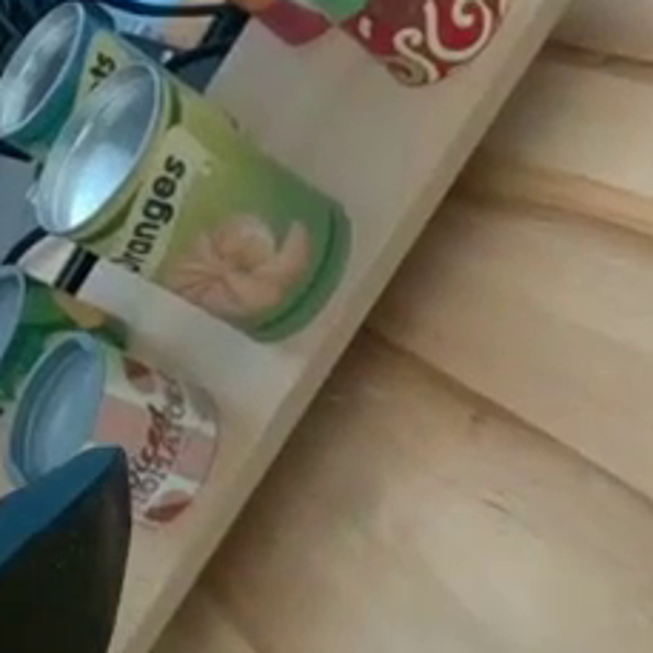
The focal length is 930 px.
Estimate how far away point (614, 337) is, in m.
0.321
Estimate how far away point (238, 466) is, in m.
0.360
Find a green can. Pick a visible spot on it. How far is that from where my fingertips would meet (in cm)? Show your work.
Where the fingertips would meet: pixel (426, 482), depth: about 10.9 cm
Green can: pixel (18, 312), depth: about 40.9 cm
Ahead = object depth - fingertip depth = 40.9 - 10.9 = 30.0 cm
Right of the fingertips: about -15.1 cm
Down from the fingertips: about -2.4 cm
Total distance = sqrt(ahead^2 + right^2 + down^2) = sqrt(30.0^2 + (-15.1)^2 + (-2.4)^2) = 33.7 cm
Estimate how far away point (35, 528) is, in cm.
8.1
